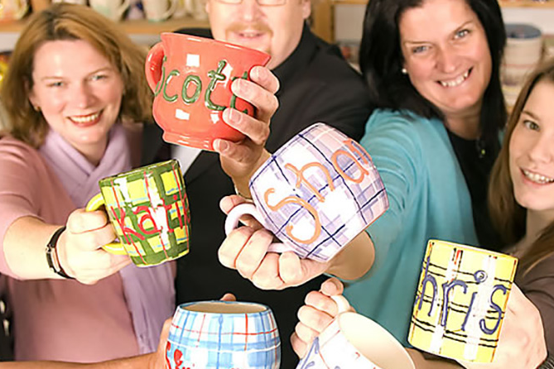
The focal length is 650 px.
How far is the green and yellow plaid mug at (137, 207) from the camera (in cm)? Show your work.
Opposite edges: (142, 166), (141, 267)
Physical span ≈ 12.1 cm
Apparent span = √((142 − 141)² + (267 − 166)²) = 101 px
Distance = focal length × physical span ÷ apparent span = 650 × 12.1 ÷ 101 = 77.9 cm
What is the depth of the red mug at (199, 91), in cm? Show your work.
Opposite edges: (145, 60), (269, 60)
Physical span ≈ 14.4 cm
Apparent span = 269 − 145 = 124 px
Distance = focal length × physical span ÷ apparent span = 650 × 14.4 ÷ 124 = 75.5 cm
